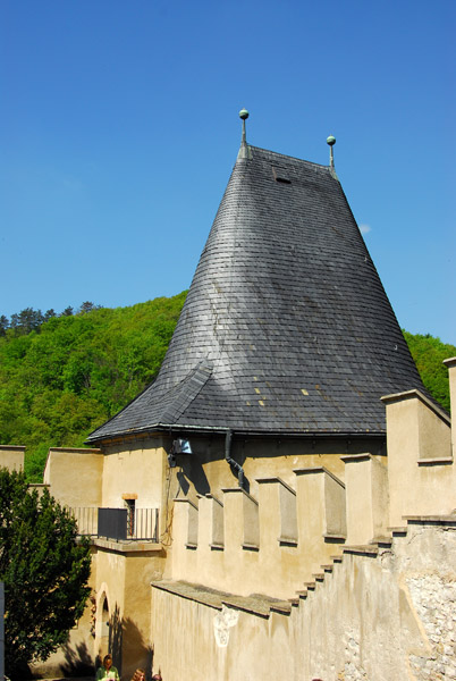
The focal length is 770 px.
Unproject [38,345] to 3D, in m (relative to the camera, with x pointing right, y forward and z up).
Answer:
(-14.88, 60.44, -0.40)

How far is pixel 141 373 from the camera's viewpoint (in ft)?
174

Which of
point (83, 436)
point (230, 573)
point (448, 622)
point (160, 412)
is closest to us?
point (448, 622)

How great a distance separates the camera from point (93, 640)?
16.1m

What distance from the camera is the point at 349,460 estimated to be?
26.3ft

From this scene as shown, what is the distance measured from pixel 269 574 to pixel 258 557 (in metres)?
0.40

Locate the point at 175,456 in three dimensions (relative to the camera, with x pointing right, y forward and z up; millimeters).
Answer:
(-953, 13938, -2100)

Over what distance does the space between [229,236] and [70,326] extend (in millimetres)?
49487

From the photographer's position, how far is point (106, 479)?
1738 cm

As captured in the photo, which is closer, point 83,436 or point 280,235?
point 280,235

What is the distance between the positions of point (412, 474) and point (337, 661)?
7.01 feet

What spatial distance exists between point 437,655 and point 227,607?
4.72m

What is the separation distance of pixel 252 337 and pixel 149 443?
10.2 feet

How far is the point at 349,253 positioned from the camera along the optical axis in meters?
19.0

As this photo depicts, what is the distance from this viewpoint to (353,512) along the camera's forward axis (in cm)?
796

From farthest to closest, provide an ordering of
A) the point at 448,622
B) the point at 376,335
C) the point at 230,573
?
the point at 376,335 → the point at 230,573 → the point at 448,622

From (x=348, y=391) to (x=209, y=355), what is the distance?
9.63ft

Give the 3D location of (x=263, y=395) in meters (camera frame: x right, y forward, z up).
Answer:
(0.69, 14.95, -1.07)

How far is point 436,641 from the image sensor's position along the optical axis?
637 cm

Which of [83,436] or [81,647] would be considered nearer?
[81,647]

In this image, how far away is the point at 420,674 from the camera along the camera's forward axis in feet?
21.3

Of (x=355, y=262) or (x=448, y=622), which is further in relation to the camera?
(x=355, y=262)

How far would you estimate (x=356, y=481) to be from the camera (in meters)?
7.89
